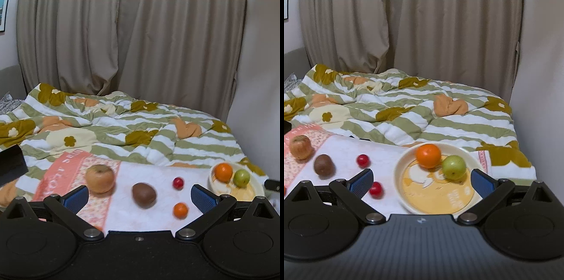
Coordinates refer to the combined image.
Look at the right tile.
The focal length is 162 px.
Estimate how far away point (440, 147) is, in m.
0.395
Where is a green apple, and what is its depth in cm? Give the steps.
Position in the image: (454, 167)
Edge pixels: (441, 167), (466, 169)
Span in pixels = sqrt((466 - 441)**2 + (169 - 167)**2) = 25 px
True span ~ 5.3 cm
Depth = focal length * true span / span in pixels = 162 * 5.3 / 25 = 34.3 cm
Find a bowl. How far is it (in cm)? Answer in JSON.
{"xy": [401, 170], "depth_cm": 35.0}
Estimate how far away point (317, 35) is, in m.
1.188
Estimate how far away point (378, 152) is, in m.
0.409
